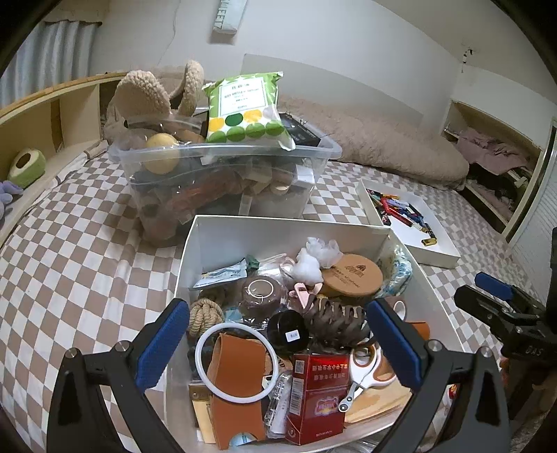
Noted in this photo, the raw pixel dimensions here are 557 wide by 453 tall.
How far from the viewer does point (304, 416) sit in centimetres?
12.9

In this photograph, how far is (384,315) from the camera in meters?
0.089

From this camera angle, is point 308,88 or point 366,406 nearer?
point 366,406

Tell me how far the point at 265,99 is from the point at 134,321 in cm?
36.1

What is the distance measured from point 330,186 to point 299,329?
1.692ft

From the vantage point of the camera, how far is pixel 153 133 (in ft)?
0.766

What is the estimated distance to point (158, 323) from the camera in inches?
3.24

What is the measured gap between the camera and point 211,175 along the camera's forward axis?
296 mm

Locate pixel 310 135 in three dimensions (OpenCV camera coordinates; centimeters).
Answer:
(6.0, -18.7, 34.9)

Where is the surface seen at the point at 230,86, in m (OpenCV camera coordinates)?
(-0.072, -0.238, 0.266)

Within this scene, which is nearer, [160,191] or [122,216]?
[160,191]

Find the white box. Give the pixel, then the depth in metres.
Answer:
(243, 229), 0.279 metres

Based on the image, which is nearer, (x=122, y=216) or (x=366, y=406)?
(x=366, y=406)

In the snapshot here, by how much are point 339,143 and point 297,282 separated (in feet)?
2.332

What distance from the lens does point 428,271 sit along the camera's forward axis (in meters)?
0.428

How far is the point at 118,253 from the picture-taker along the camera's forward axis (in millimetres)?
307

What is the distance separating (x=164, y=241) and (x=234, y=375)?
290 mm

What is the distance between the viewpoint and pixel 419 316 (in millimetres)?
237
